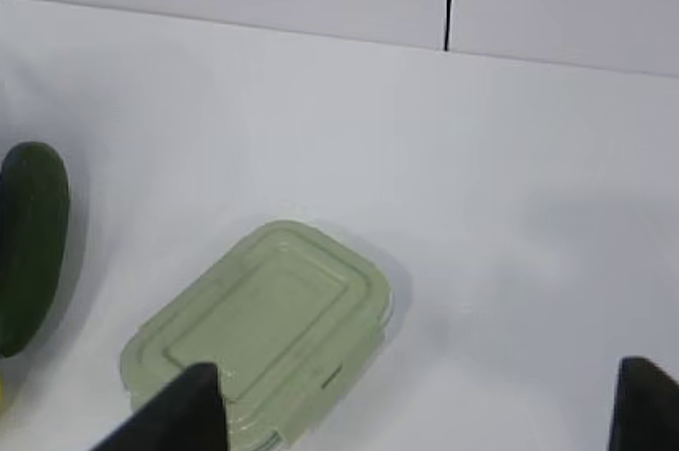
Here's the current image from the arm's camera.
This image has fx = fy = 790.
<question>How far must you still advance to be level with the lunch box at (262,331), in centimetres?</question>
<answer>27.6 cm</answer>
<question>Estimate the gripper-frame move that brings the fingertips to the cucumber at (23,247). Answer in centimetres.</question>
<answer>23.5 cm to the left, 13.0 cm down, 35.6 cm forward</answer>
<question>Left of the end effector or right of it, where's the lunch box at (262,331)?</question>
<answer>Left</answer>
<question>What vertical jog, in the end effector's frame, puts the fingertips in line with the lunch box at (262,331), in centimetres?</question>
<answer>14.6 cm down</answer>
